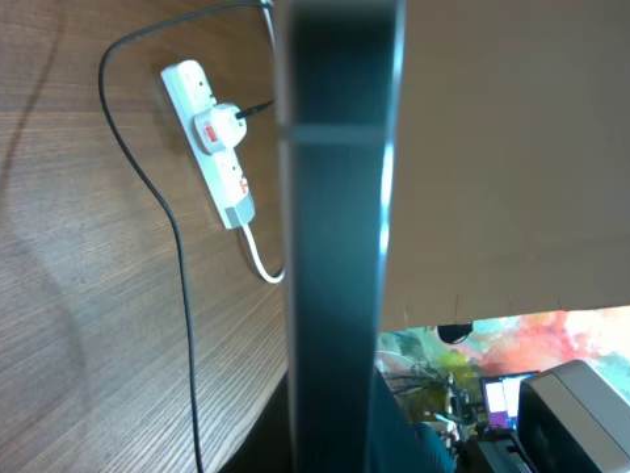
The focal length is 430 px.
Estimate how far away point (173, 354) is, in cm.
42.7
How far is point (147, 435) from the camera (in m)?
0.380
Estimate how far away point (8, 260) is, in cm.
29.3
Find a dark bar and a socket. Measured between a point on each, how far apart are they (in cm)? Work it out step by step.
Dark bar: at (337, 197), depth: about 4.9 cm
Socket: at (227, 170), depth: about 52.7 cm
Offset in the image plane: about 15.2 cm
Depth offset = 52.7 - 4.9 = 47.8 cm
Straight-line distance = sqrt(offset in the image plane^2 + depth offset^2) = sqrt(15.2^2 + 47.8^2) = 50.2 cm
